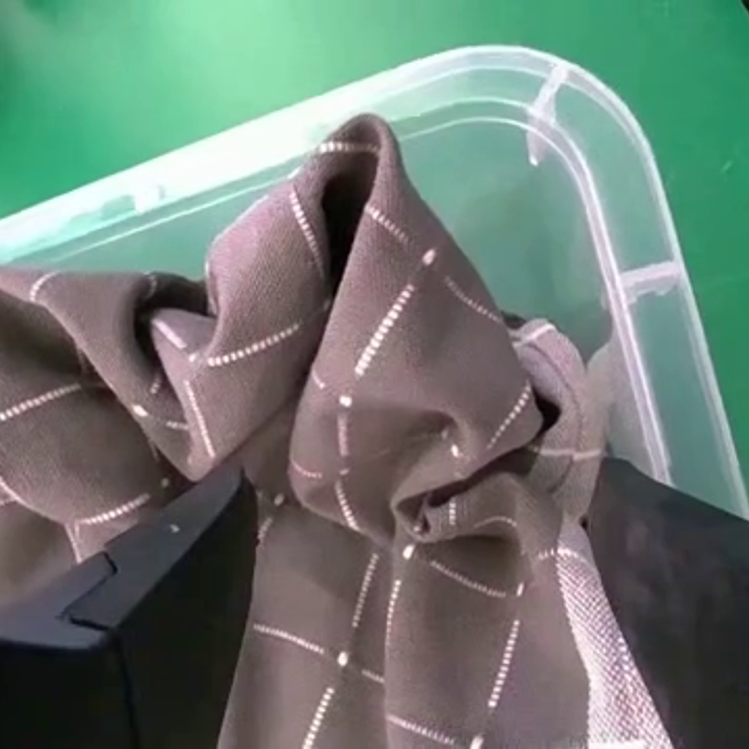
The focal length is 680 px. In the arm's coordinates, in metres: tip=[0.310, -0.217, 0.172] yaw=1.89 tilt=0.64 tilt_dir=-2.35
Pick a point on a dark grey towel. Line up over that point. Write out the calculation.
Dark grey towel: pixel (354, 375)
Spot straight below the gripper: (468, 506)
Gap right in the image ≈ -0.015 m
Gap up in the image ≈ 0.024 m
Image right, in the arm's axes = (cos(yaw), sin(yaw)) = (cos(1.89), sin(1.89)) = (-0.314, 0.949)
Image up, in the arm's axes = (-sin(yaw), cos(yaw)) = (-0.949, -0.314)
Move = gap right × image right + gap up × image up = -0.015 × (-0.314, 0.949) + 0.024 × (-0.949, -0.314) = (-0.018, -0.022) m
Target = tip + move = (0.310, -0.217) + (-0.018, -0.022) = (0.292, -0.239) m
Distance to move = √((-0.018)² + (-0.022)²) = 0.028 m
Lined up already (within 0.02 m)? 0.028 ≥ 0.02, so no
